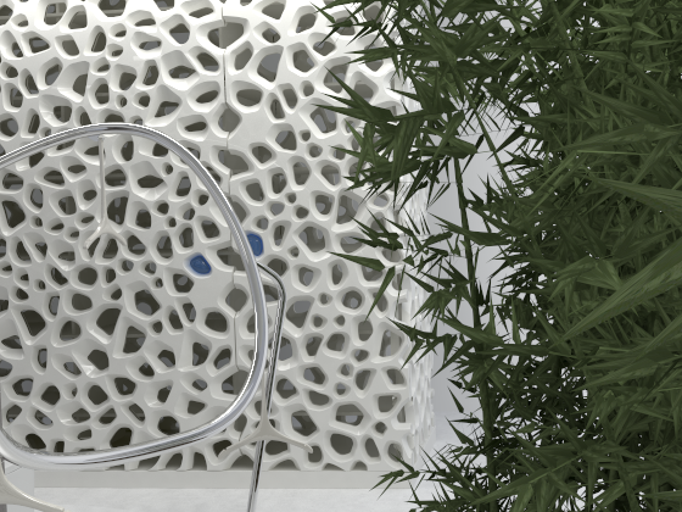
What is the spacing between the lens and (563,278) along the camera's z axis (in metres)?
1.11

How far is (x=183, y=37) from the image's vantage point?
8.59 metres

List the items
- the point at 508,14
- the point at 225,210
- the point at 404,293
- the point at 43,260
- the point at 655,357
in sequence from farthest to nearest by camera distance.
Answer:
the point at 43,260 > the point at 404,293 > the point at 225,210 > the point at 508,14 > the point at 655,357

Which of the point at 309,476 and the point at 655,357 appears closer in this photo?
the point at 655,357

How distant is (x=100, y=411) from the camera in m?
6.45

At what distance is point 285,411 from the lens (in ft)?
20.5

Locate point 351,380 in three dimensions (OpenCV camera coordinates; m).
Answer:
(0.06, 0.71, 6.15)

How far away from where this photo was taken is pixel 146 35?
6.29 m

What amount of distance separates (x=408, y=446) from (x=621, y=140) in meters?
5.50

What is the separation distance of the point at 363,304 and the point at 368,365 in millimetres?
347

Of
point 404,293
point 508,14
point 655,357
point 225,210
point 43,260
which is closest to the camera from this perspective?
point 655,357

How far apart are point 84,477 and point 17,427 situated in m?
0.50

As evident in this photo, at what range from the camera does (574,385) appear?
345 centimetres

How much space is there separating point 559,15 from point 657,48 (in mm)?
249

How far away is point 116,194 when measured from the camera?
251 inches

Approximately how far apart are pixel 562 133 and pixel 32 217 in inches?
193

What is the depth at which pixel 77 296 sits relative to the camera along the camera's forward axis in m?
6.79

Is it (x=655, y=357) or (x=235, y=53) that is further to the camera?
(x=235, y=53)

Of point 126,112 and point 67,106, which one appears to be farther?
point 67,106

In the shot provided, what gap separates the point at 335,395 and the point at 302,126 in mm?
1540

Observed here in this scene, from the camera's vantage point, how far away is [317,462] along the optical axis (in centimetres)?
626

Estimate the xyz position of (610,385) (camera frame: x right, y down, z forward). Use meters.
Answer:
(0.31, 0.15, 1.22)

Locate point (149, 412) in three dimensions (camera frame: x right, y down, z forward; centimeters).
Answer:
(-111, 91, 639)
